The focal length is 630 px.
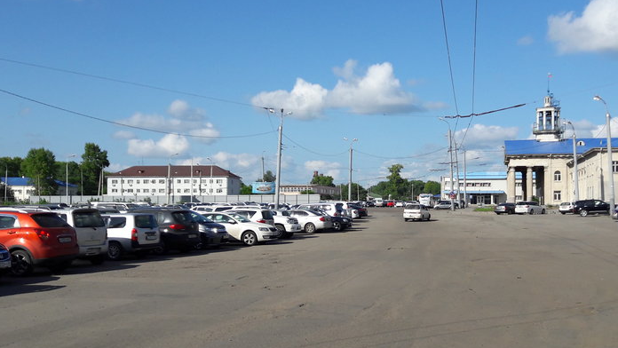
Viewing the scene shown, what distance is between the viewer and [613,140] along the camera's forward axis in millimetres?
79139

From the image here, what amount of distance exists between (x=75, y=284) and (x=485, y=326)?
8996mm

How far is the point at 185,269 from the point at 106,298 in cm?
519

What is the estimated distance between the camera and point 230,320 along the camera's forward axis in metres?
9.05

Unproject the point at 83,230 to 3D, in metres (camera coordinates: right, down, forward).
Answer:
(-6.19, 1.56, 17.32)

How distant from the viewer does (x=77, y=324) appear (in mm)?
8878

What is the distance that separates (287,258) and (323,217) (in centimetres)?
1868

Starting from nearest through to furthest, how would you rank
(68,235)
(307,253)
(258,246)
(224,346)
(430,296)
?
(224,346)
(430,296)
(68,235)
(307,253)
(258,246)

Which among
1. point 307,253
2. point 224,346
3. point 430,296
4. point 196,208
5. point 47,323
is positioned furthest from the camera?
point 196,208

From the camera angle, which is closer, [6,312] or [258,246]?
[6,312]

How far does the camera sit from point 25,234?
15.1 m

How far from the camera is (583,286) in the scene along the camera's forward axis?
12.1 m

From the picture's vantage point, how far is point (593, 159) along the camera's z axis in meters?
78.0

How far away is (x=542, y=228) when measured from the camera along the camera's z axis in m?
35.9

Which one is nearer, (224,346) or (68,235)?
(224,346)

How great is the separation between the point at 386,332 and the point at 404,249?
1407cm

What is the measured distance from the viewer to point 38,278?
48.5 feet

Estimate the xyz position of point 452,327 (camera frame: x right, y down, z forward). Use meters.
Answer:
(1.95, 2.09, 8.42)

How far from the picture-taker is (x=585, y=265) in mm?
15865

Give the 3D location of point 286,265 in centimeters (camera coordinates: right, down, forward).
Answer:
(-61, 249, 1685)

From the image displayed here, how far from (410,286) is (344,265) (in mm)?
4237

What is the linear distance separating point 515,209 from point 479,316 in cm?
6168

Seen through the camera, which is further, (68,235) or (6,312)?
(68,235)
